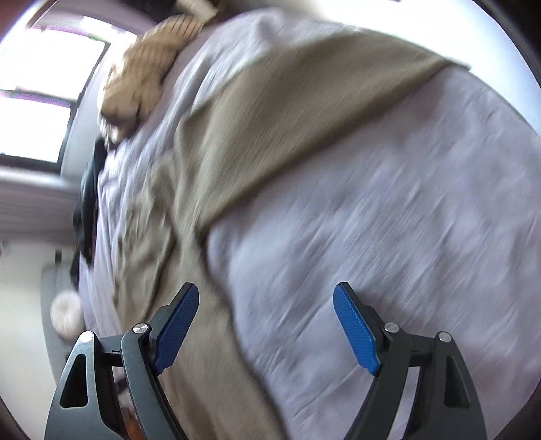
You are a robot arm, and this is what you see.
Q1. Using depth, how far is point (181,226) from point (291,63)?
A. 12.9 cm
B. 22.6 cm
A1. B

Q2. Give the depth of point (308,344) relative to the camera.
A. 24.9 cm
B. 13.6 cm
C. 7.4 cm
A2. B

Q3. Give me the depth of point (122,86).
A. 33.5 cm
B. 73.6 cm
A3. A

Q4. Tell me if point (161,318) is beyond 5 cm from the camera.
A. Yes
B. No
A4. A

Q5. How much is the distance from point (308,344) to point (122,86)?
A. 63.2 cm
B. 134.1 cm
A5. A

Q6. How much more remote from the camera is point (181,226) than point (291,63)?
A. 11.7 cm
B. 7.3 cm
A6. A

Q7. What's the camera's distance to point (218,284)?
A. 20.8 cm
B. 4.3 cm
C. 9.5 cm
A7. A

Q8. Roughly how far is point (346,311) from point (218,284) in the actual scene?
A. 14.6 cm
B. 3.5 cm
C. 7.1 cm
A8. A

